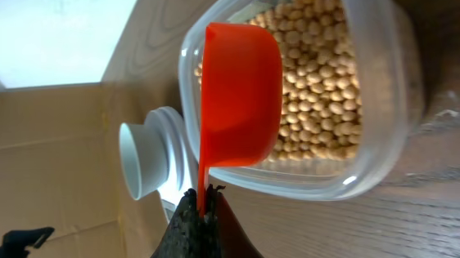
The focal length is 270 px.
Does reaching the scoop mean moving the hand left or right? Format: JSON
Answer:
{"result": "right"}
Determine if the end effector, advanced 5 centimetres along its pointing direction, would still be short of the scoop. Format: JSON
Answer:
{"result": false}
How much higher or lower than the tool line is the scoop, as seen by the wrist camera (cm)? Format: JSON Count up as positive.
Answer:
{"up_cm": 5.1}
